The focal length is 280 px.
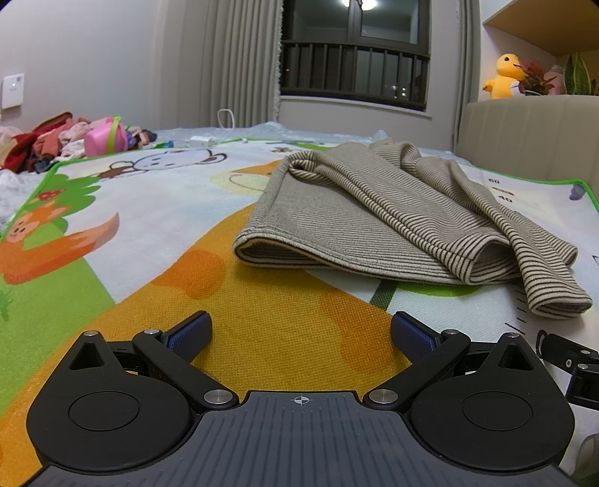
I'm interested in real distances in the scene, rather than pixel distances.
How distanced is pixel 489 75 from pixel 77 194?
1.786m

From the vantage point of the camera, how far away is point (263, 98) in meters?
2.077

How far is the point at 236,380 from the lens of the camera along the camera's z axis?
0.381 ft

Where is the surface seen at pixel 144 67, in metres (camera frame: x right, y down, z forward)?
(-1.018, -1.221, 1.353)

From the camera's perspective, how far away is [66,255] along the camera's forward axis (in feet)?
0.581

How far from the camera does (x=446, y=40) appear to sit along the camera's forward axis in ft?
5.170

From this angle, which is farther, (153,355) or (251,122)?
(251,122)

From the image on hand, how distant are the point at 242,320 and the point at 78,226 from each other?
0.214m

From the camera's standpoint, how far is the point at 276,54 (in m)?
1.898

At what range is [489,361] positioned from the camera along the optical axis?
0.068 metres

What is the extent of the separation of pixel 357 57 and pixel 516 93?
153.3 centimetres

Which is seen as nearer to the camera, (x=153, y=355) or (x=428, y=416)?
(x=428, y=416)

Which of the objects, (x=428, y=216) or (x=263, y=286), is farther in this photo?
(x=428, y=216)

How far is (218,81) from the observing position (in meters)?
2.037

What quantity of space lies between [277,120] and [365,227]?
227.6 centimetres

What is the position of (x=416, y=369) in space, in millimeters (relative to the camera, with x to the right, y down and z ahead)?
(34, 34, 73)

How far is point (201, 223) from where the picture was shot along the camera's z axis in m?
0.233
